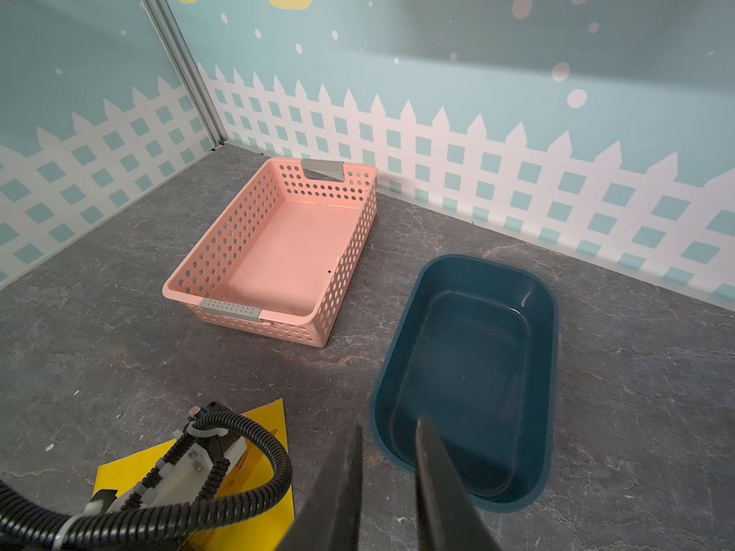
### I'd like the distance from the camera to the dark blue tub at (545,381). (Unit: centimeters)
30.2cm

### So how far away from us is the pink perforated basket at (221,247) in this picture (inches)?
19.1in

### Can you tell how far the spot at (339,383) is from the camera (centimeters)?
38.9cm

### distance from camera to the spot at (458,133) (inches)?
18.9in

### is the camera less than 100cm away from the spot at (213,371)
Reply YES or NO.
YES

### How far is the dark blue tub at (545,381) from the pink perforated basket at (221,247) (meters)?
0.461m

